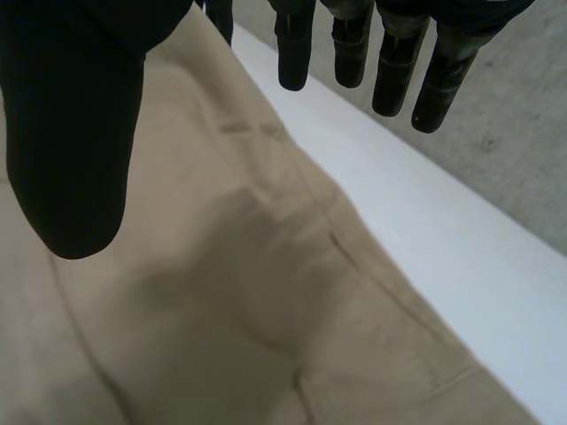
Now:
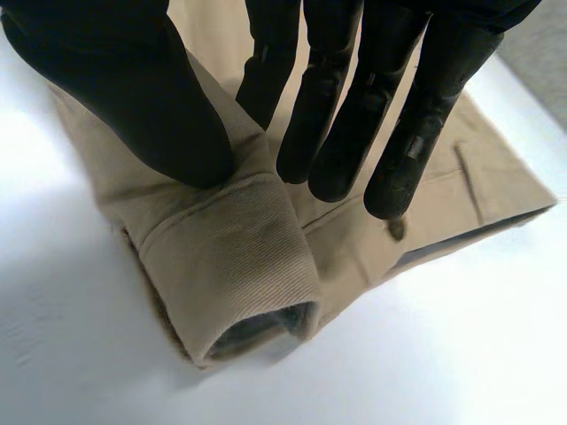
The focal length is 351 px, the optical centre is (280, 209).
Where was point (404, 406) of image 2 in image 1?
out of view
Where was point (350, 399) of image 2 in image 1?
out of view
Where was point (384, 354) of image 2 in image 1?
out of view
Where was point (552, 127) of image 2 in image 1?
[479, 205]
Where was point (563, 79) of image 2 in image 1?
[472, 154]
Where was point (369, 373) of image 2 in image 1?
out of view
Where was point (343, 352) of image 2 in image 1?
out of view
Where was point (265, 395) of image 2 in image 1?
out of view
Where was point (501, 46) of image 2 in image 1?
[404, 130]
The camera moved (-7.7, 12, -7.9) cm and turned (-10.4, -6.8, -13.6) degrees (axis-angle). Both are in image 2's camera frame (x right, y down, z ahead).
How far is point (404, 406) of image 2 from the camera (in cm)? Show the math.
Match in image 1: out of view, so can't triangulate
Depth ≈ 19.1 cm
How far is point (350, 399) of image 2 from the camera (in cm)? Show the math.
Match in image 1: out of view, so can't triangulate
Depth ≈ 18.1 cm
